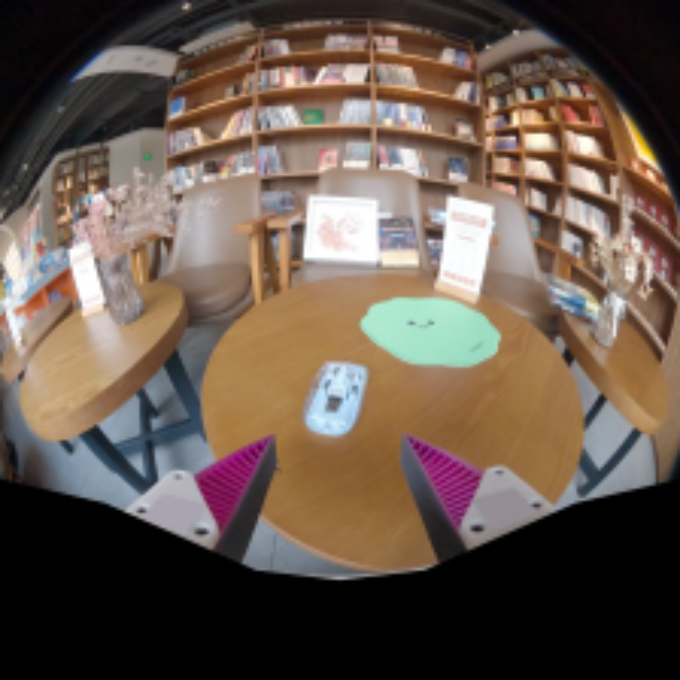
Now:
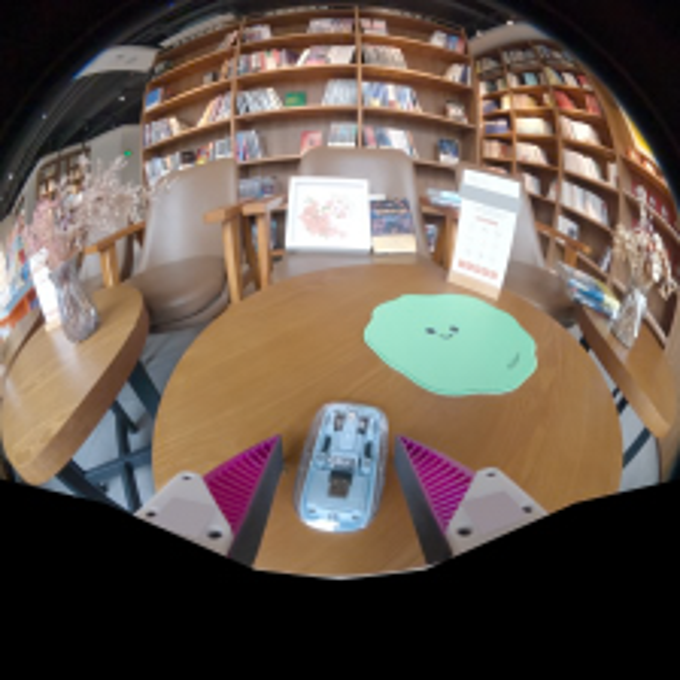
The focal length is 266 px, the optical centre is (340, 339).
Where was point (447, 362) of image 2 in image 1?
[420, 343]
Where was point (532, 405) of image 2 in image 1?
[486, 376]
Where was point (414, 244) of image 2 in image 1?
[417, 258]
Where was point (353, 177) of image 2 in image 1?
[364, 197]
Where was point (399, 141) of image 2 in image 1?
[410, 159]
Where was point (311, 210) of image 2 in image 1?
[326, 226]
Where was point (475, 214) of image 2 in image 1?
[456, 232]
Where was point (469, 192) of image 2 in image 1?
[452, 215]
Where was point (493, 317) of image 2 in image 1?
[466, 315]
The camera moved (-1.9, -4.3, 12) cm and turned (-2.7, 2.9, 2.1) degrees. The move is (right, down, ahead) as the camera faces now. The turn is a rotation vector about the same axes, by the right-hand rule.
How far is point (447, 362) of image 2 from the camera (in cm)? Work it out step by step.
Match in image 1: (420, 343)
Lens distortion: too large to triangulate
Estimated depth ≈ 28.7 cm
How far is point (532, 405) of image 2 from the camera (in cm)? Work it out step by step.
Match in image 1: (486, 376)
Lens distortion: too large to triangulate
Estimated depth ≈ 22.9 cm
